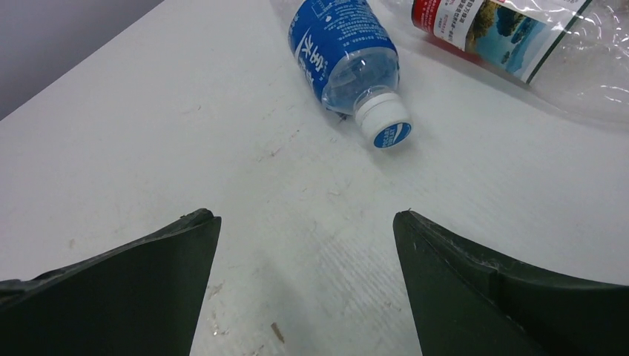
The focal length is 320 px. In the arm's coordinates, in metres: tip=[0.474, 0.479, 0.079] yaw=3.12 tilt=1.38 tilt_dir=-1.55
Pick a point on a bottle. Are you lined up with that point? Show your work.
Bottle: pixel (343, 50)
Going straight down, the gripper lands at: (331, 253)
Offset right in the image ~ 0.023 m
Offset up in the image ~ 0.106 m
Image right, in the arm's axes = (cos(yaw), sin(yaw)) = (cos(3.12), sin(3.12)) = (-1.000, 0.022)
Image up, in the arm's axes = (-sin(yaw), cos(yaw)) = (-0.022, -1.000)
Move = offset right * image right + offset up * image up = 0.023 * (-1.000, 0.022) + 0.106 * (-0.022, -1.000) = (-0.025, -0.105) m
Goal = tip + move = (0.474, 0.479) + (-0.025, -0.105) = (0.449, 0.374) m
Length of the move = sqrt((-0.025)**2 + (-0.105)**2) = 0.108 m
Lined up (within 0.02 m)? 0.108 >= 0.02, so no
